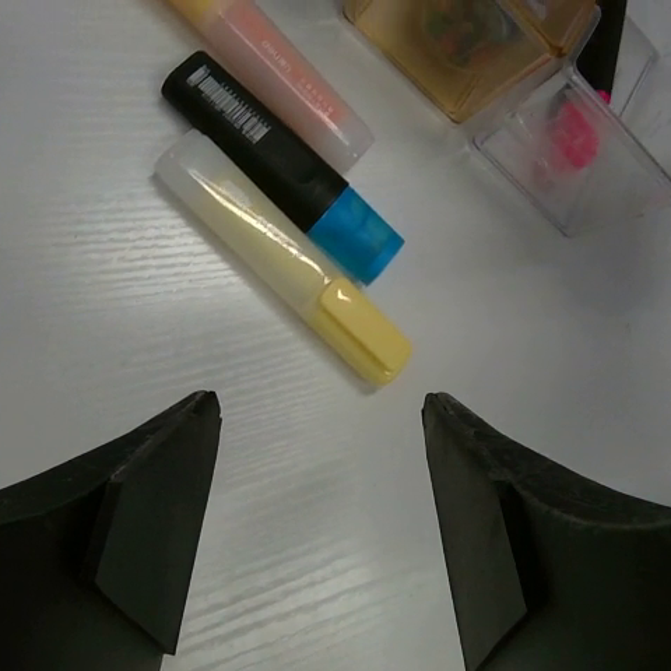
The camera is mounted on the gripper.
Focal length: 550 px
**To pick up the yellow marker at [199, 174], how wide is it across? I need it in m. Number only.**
0.022

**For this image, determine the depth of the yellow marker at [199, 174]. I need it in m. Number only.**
0.191

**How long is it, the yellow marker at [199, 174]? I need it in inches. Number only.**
4.5

